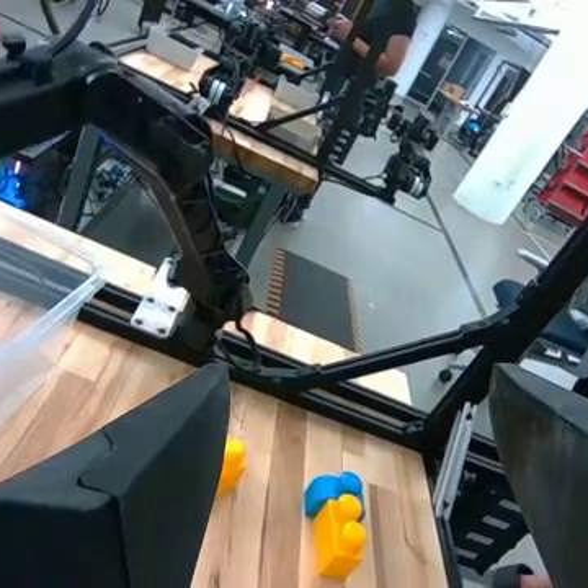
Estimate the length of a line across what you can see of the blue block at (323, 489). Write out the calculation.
True size: about 5.0 cm
Opposite edges: (304, 506), (338, 477)
Size in pixels = sqrt((338 - 304)^2 + (506 - 477)^2) = 45 px
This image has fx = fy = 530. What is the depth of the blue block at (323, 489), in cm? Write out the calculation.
Depth = focal length * true size / size in pixels = 530 * 5.0 / 45 = 58.9 cm
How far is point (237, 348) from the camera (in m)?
0.742
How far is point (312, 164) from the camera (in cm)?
169.9
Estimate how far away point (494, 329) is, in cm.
66.5
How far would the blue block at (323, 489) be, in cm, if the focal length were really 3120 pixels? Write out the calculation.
Depth = focal length * true size / size in pixels = 3120 * 5.0 / 45 = 346.7 cm
